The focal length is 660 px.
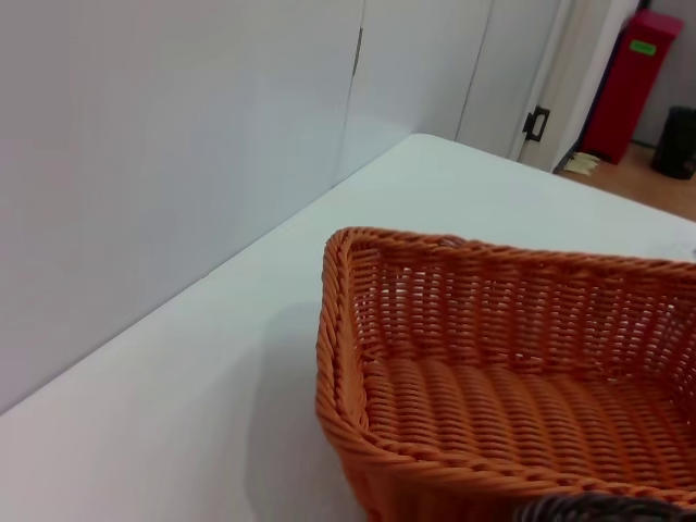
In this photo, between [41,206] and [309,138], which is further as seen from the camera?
[309,138]

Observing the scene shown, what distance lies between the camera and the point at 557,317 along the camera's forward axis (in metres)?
0.482

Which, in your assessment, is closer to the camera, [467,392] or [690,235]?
[467,392]

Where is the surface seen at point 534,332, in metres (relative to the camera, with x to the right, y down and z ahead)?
(0.141, 0.050, 0.484)

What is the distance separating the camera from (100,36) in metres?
0.348

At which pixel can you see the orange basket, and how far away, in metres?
(489, 413), 0.442 metres

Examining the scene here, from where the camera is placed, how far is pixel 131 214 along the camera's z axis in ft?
1.397

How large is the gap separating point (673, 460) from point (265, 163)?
0.373 metres

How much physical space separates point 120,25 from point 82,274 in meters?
0.149

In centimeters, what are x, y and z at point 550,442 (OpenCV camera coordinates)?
(13.5, 11.5, 43.1)

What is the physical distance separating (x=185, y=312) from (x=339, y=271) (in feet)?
0.466

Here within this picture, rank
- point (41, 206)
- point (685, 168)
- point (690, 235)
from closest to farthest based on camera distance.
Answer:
1. point (41, 206)
2. point (690, 235)
3. point (685, 168)

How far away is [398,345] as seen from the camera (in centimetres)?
47.8

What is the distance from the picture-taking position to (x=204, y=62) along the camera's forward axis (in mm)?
435

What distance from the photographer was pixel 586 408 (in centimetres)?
46.5

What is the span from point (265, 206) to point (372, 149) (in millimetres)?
224

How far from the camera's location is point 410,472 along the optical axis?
0.293m

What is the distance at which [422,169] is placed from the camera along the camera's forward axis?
31.10 inches
